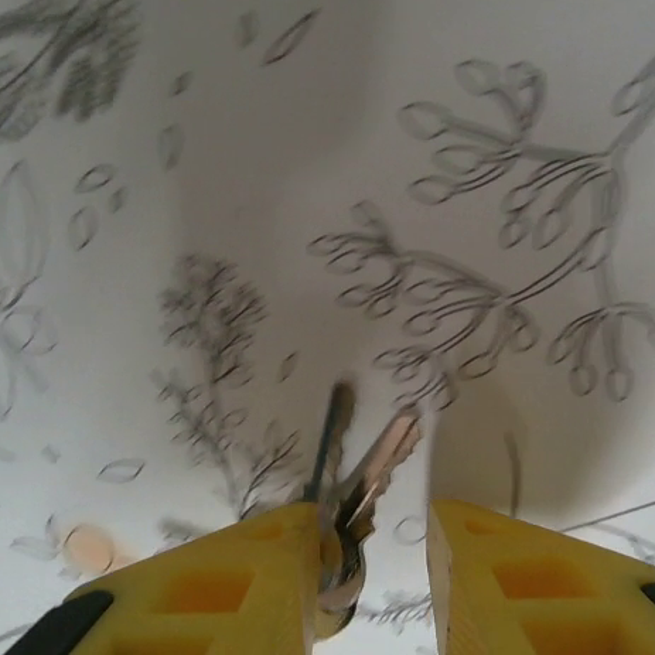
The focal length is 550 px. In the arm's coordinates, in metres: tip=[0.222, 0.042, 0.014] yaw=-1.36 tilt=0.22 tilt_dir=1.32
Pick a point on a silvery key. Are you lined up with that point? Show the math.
Silvery key: pixel (384, 464)
Going straight down, the gripper lands at: (379, 501)
Error right in the picture ≈ 0.001 m
Error up in the picture ≈ 0.008 m
Picture right, in the arm's axes = (cos(yaw), sin(yaw)) = (cos(-1.36), sin(-1.36)) = (0.209, -0.978)
Picture up, in the arm's axes = (-sin(yaw), cos(yaw)) = (0.978, 0.209)
Move = error right × picture right + error up × picture up = 0.001 × (0.209, -0.978) + 0.008 × (0.978, 0.209) = (0.008, 0.001) m
Goal = tip + move = (0.222, 0.042) + (0.008, 0.001) = (0.230, 0.043) m
Distance to move = √(0.008² + 0.001²) = 0.008 m
Lined up (within 0.02 m)? 0.008 < 0.02, so yes
